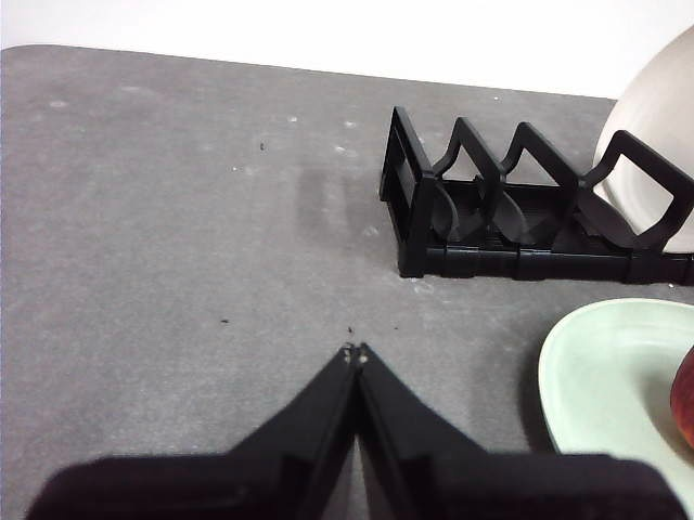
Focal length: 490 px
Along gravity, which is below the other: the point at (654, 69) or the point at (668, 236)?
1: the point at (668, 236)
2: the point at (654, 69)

1

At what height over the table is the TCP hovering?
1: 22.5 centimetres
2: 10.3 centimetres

2

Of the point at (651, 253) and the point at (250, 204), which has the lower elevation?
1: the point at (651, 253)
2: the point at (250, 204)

2

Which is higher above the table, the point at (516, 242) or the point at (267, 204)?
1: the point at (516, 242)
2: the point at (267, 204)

1

